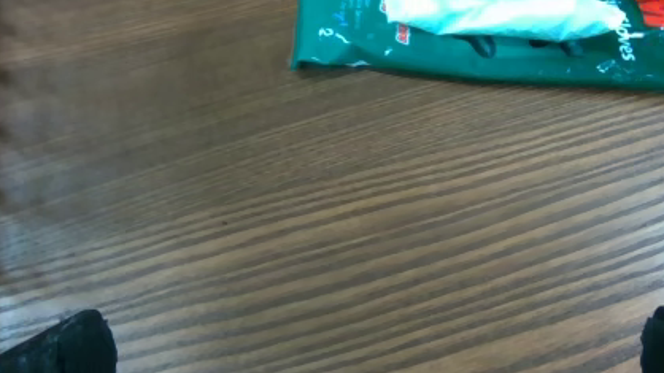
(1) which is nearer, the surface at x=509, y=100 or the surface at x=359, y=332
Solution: the surface at x=359, y=332
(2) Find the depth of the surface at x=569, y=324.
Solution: 221mm
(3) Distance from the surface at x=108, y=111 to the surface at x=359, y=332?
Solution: 176mm
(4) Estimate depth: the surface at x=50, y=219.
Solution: 259mm
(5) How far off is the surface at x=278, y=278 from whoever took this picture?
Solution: 239mm
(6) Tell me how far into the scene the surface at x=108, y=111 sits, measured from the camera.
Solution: 285mm
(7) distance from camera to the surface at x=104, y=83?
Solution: 293mm
